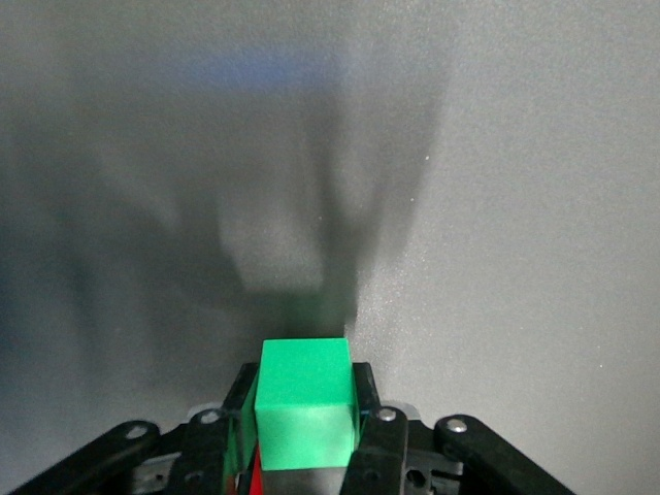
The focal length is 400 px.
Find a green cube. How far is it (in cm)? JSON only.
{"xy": [302, 402], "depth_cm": 13.3}
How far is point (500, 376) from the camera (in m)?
0.187
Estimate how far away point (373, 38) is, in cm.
12.0
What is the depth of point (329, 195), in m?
0.143
